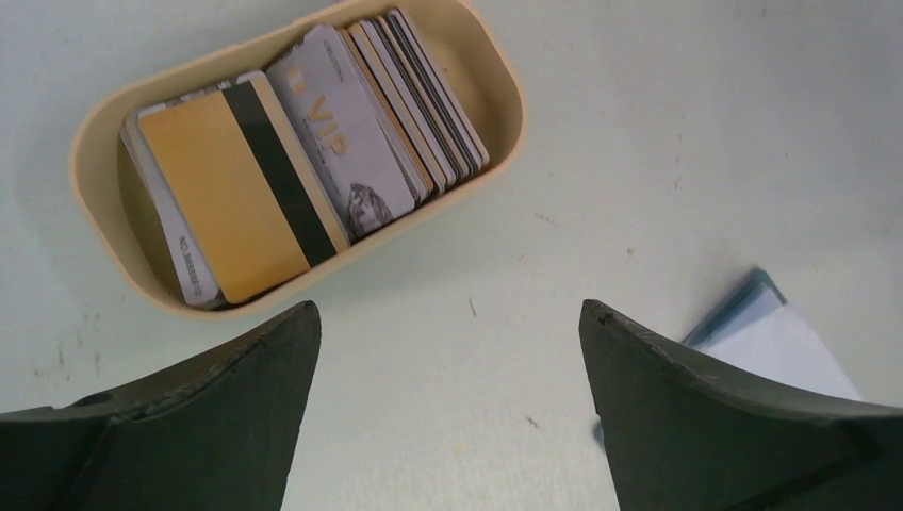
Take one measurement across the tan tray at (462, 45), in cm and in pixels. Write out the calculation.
Actual size ≈ 18.8 cm
Opposite edges: (104, 244), (498, 47)
Apparent size = √((498 - 104)² + (244 - 47)²) = 441 px
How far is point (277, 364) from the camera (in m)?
0.11
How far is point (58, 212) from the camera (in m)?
0.20
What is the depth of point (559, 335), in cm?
25.8
